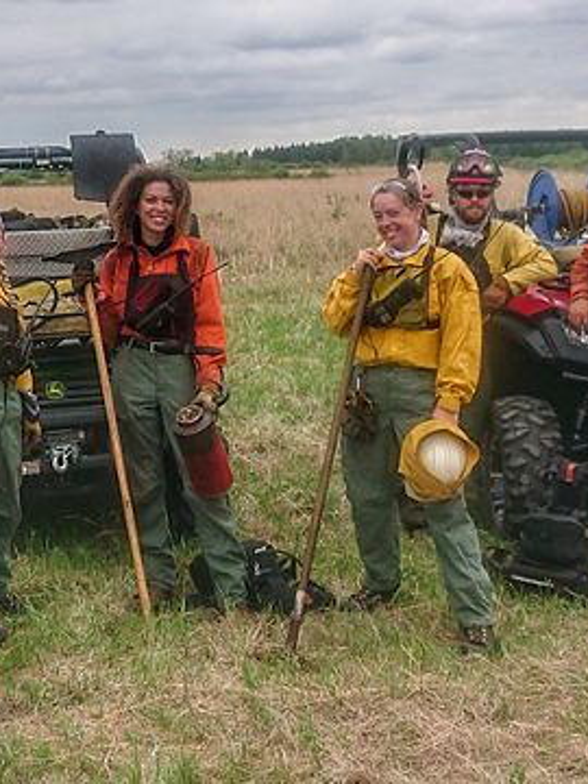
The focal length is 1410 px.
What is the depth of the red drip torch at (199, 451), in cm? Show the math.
Edges: (190, 404), (217, 497)
Actual size ≈ 37.6 cm
Size in pixels = √((217 - 190)² + (497 - 404)²) = 97 px
Depth = focal length × actual size / size in pixels = 1410 × 37.6 / 97 = 546.6 cm
